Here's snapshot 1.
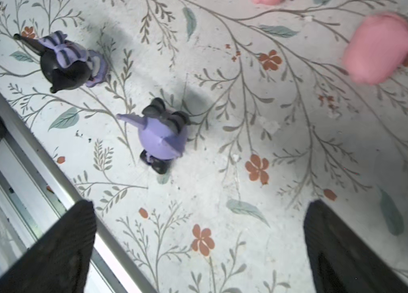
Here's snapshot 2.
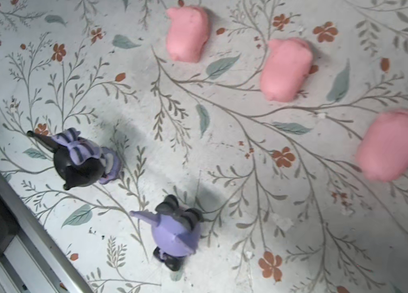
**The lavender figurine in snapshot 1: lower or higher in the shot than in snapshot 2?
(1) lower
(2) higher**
(2)

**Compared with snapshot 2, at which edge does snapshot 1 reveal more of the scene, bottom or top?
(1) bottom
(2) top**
(1)

